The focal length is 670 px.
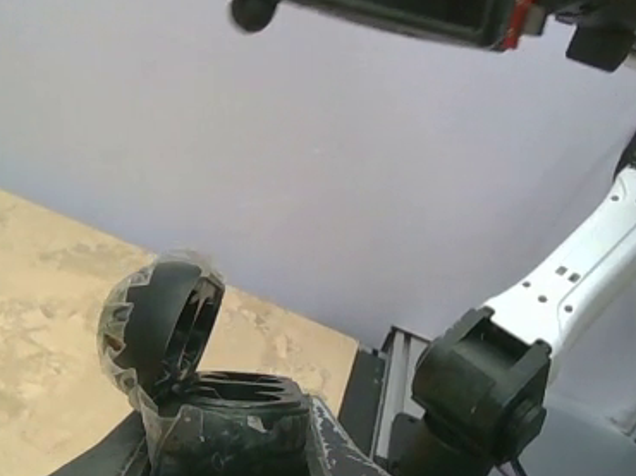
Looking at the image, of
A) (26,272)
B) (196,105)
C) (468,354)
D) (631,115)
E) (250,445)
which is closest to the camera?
(250,445)

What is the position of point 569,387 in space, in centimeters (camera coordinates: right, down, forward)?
(28.7, 17.2, 77.0)

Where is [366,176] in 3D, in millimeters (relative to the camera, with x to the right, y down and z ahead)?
(52, -66, 745)

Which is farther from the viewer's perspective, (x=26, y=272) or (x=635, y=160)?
(x=26, y=272)

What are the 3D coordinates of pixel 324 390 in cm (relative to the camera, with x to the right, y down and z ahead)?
(0.5, 14.4, 62.1)

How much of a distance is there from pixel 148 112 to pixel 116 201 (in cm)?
11.7

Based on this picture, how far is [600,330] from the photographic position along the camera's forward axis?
74.6 cm

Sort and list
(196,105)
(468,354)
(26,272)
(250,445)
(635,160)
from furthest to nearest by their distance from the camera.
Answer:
(196,105) > (26,272) > (635,160) > (468,354) > (250,445)

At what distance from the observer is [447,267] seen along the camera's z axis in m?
0.757

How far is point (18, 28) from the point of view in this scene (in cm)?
77.1

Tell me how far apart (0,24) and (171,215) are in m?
0.292

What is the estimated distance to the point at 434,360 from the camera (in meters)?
0.462

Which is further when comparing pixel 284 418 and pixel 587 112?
pixel 587 112

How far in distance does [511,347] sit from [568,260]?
0.270 ft

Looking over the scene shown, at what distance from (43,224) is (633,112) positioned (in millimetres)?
619

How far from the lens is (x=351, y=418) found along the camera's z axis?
23.58 inches

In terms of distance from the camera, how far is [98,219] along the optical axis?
813mm

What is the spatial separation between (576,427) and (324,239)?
1.130 ft

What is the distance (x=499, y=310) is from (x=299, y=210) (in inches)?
13.33

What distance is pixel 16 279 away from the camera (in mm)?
602

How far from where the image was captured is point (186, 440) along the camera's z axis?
102 millimetres

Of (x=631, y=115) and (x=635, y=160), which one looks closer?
(x=635, y=160)

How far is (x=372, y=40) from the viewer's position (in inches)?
27.81
